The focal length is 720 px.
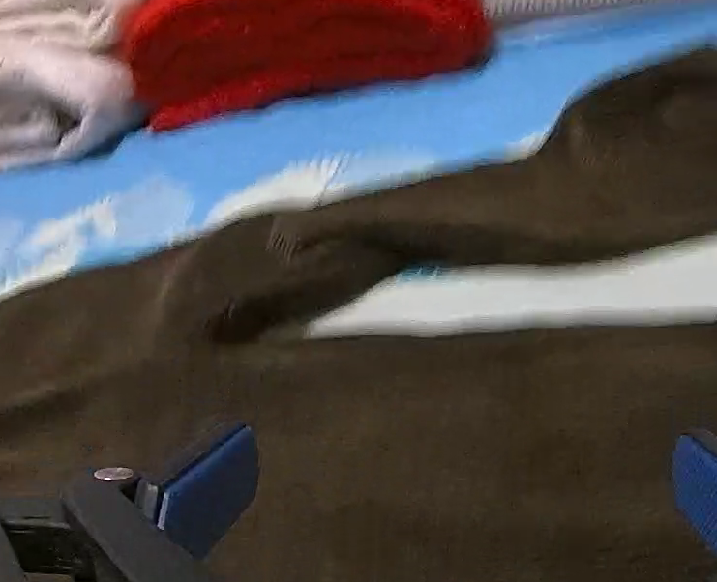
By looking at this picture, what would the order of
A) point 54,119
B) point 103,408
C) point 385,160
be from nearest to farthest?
point 103,408 < point 385,160 < point 54,119

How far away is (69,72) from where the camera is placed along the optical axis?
1.118m

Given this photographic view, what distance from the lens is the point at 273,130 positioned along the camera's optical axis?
1010 millimetres

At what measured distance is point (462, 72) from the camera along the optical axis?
1051 mm

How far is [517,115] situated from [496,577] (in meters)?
0.649

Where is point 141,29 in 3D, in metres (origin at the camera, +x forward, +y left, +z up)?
(1.064, 0.353, 0.405)

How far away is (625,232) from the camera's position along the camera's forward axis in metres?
0.498

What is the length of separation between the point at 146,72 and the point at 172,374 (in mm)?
788

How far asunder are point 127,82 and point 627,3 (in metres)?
0.920

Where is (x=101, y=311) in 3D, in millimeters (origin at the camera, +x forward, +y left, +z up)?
(606, 225, -19)

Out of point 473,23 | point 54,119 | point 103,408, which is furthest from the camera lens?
point 54,119

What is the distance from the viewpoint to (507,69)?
101.2 cm

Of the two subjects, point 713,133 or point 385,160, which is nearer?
point 713,133

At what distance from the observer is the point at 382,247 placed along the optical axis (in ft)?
1.829

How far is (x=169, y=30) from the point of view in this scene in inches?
41.72

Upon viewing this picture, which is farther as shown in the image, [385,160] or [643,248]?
[385,160]

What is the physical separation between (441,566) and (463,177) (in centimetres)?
41.4

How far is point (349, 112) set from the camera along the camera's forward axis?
1005 mm

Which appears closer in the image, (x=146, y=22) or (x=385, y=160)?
(x=385, y=160)

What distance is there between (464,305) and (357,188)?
286mm

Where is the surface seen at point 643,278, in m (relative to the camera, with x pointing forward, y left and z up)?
(0.470, -0.194, 0.008)

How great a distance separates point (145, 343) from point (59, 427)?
98 millimetres

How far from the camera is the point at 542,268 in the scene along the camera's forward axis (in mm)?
509
